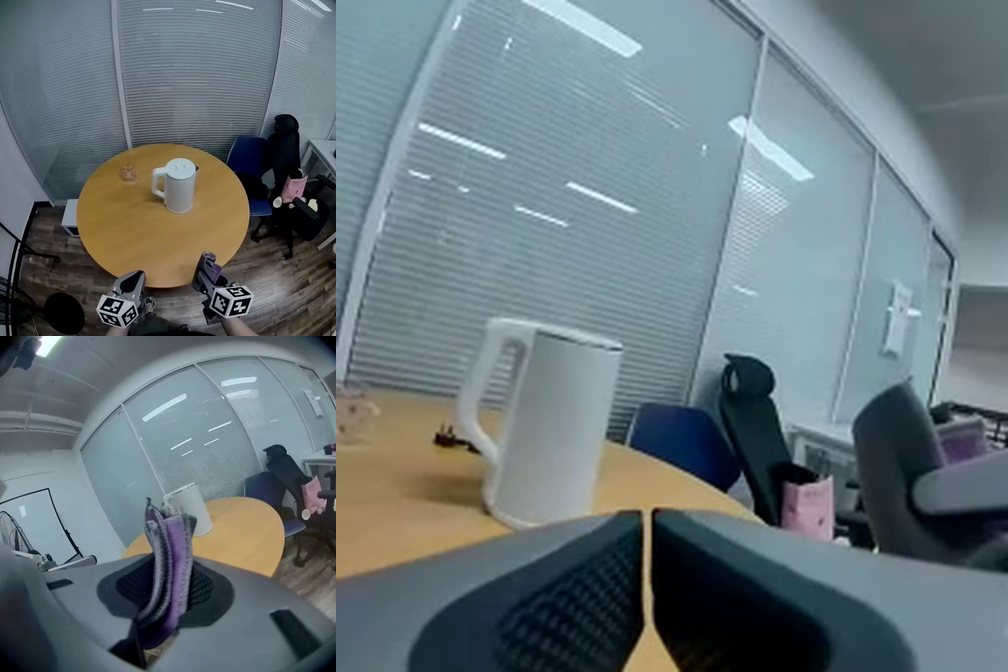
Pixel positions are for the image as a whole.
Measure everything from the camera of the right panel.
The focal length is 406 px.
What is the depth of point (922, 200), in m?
2.74
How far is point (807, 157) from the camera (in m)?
1.78
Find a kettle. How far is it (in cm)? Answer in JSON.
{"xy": [536, 419], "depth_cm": 47.0}
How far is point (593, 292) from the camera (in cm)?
119.4
